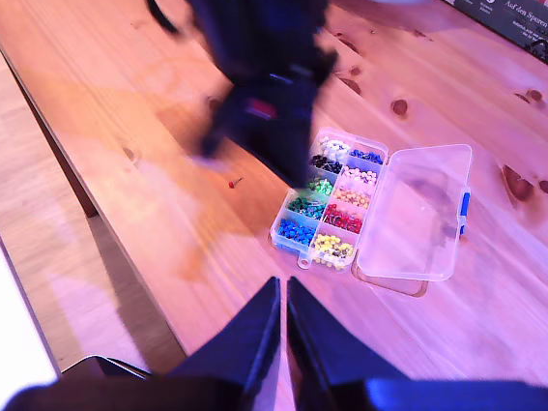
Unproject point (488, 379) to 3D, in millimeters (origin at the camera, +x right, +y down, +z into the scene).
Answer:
(139, 112, 285)

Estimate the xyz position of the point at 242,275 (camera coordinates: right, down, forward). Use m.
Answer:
(-0.023, 0.051, 0.321)

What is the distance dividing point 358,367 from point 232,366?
0.023 meters

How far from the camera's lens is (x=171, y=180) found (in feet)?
1.214

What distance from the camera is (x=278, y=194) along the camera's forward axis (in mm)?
366

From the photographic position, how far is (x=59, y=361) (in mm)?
1050

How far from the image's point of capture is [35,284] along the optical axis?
1.159 meters

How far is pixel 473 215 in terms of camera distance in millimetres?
362

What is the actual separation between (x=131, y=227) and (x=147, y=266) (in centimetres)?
3.8

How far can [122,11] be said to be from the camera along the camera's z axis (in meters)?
0.516

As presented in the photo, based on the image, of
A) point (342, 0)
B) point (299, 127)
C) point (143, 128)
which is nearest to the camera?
point (299, 127)

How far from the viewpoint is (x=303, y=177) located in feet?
0.888

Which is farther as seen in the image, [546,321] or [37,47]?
[37,47]

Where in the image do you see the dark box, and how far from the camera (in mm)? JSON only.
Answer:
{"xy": [519, 14], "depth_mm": 488}

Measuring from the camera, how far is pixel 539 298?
32.0 centimetres

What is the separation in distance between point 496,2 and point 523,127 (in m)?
0.175

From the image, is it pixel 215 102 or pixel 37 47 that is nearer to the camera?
pixel 215 102

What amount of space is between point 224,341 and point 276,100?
0.479 ft
